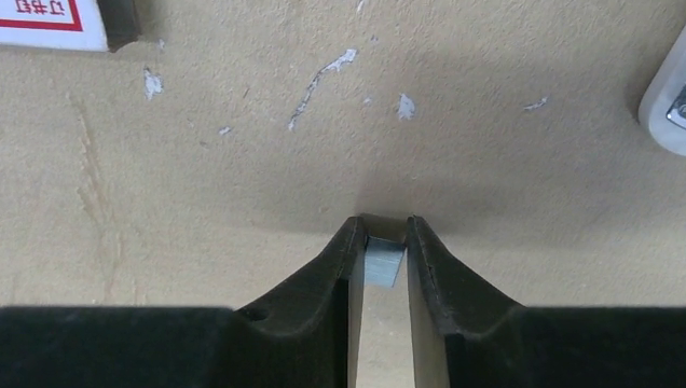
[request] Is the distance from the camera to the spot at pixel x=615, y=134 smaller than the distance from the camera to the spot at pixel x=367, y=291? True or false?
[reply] true
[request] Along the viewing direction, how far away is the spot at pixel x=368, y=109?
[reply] 132 mm
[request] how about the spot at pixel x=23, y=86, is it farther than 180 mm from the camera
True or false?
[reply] false
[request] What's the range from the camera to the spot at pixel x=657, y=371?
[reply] 30 mm
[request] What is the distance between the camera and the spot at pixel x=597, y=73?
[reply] 119 mm
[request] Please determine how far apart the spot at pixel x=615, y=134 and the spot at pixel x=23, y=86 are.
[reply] 170 mm
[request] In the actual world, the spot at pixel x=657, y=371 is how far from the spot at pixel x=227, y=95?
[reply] 124 mm
